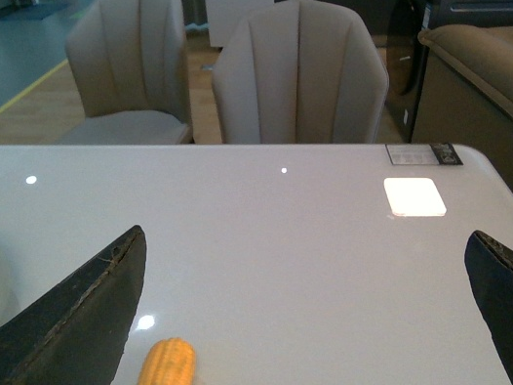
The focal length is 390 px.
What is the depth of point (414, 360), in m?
0.433
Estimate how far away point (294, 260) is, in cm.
56.1
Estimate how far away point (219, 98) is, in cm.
100.4
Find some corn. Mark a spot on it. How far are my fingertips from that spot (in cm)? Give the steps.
Where the fingertips would meet: at (303, 242), depth ≈ 10.0 cm
Corn: at (170, 361), depth ≈ 37.9 cm
Forward = object depth - fingertip depth = 37.9 - 10.0 = 27.9 cm
Right of the fingertips ≈ -10.9 cm
Down from the fingertips ≈ 18.0 cm
Straight-line distance = sqrt(forward^2 + right^2 + down^2) = sqrt(27.9^2 + (-10.9)^2 + 18.0^2) = 34.9 cm
